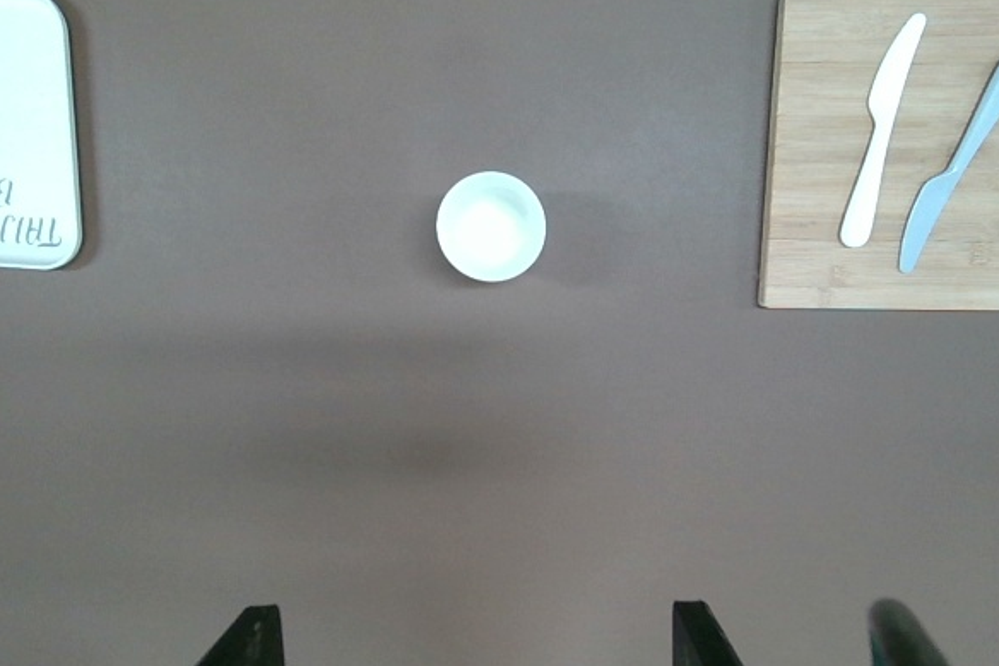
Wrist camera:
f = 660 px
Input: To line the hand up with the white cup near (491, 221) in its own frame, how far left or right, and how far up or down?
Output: 0.7 centimeters left, then 12.9 centimeters up
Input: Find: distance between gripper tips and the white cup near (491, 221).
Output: 35.3 centimeters
